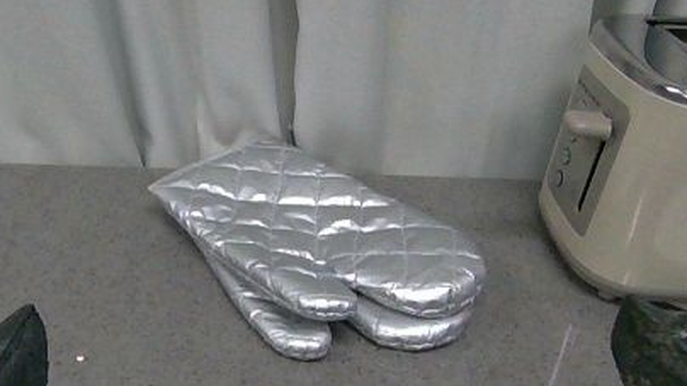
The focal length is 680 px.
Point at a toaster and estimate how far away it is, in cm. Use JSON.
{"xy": [672, 191], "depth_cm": 47.2}
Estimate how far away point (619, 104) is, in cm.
48.6
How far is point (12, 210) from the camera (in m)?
0.632
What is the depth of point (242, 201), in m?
0.593
